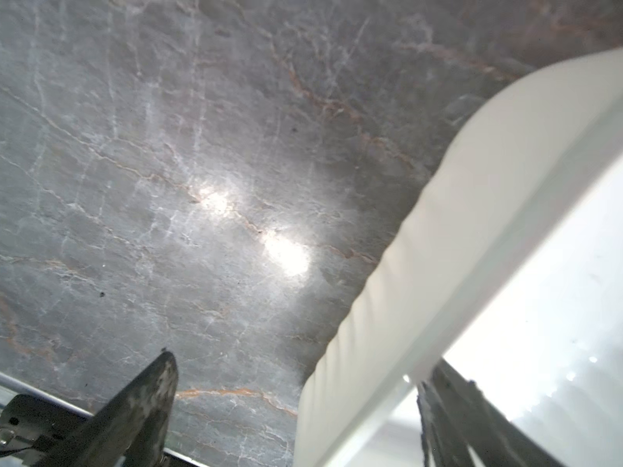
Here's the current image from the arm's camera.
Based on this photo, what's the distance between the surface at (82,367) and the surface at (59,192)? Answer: about 11.8 cm
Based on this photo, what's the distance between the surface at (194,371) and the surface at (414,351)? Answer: about 15.2 cm
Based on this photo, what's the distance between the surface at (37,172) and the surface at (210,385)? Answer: about 15.0 cm
